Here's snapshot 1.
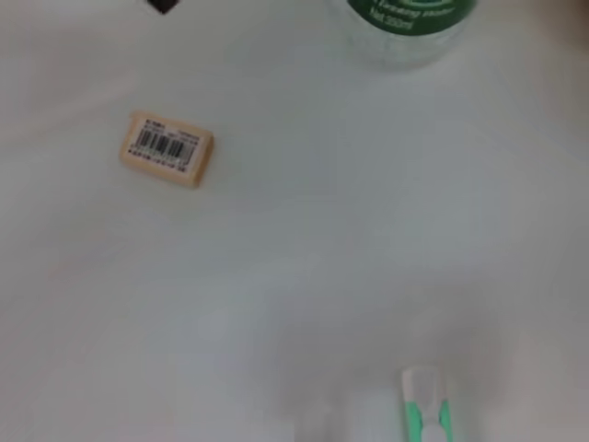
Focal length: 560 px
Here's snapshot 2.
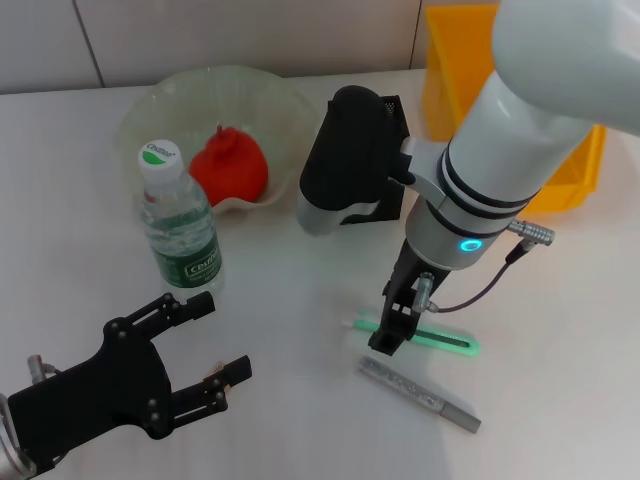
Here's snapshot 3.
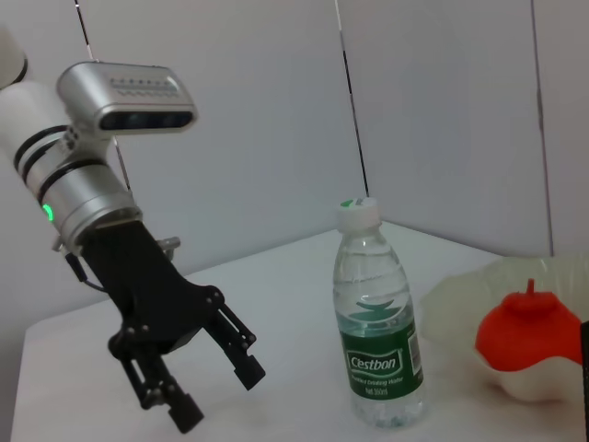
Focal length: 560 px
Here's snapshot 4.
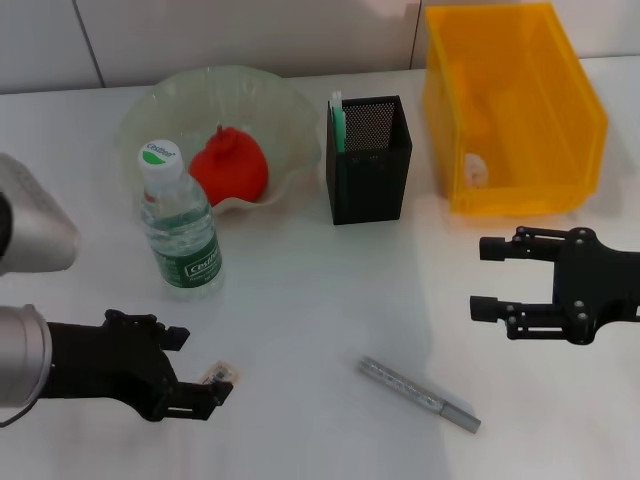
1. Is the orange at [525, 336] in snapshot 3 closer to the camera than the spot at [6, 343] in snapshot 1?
No
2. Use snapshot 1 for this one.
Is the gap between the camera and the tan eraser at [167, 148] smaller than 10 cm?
No
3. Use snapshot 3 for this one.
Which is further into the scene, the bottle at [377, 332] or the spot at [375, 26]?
spot at [375, 26]
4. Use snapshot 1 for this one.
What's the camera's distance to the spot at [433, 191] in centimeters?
23.0
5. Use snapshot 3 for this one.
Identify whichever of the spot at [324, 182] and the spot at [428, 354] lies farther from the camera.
spot at [324, 182]
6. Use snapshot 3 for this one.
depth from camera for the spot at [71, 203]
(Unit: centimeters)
40.4
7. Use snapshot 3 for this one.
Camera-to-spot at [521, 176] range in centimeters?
69.4
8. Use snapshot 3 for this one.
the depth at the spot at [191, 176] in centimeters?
91.0
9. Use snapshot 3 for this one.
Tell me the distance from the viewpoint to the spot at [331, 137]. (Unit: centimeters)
99.9
